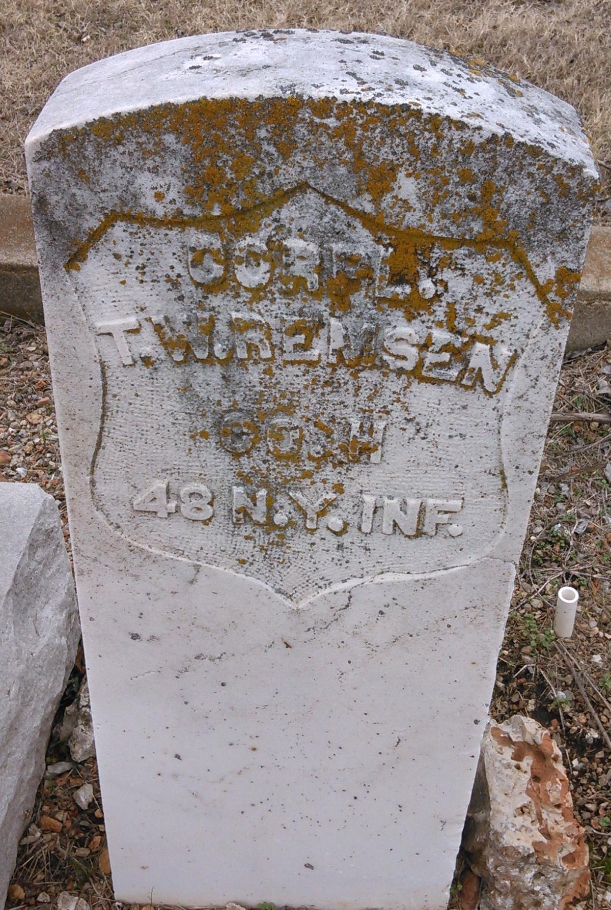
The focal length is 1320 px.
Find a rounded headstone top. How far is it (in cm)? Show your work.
Position in the image: (318, 79)
Opposite edges: (64, 79), (578, 115)
Apparent span = √((578 - 64)² + (115 - 79)²) = 515 px
Real span ≈ 28.5 cm
Distance = focal length · real span / apparent span = 1320 · 28.5 / 515 = 73.0 cm
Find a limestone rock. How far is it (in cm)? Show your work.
Position in the image: (83, 728)
Opposite edges: (81, 761), (85, 680)
Apparent span = √((85 - 81)² + (761 - 680)²) = 81 px
Real span ≈ 7.1 cm
Distance = focal length · real span / apparent span = 1320 · 7.1 / 81 = 115.7 cm
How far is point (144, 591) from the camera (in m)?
0.890
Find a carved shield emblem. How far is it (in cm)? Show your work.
Position in the image: (301, 390)
Opposite edges: (101, 357), (502, 422)
Apparent span = √((502 - 101)² + (422 - 357)²) = 406 px
Real span ≈ 24.1 cm
Distance = focal length · real span / apparent span = 1320 · 24.1 / 406 = 78.4 cm
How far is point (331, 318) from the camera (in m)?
0.756
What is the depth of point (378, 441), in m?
0.808
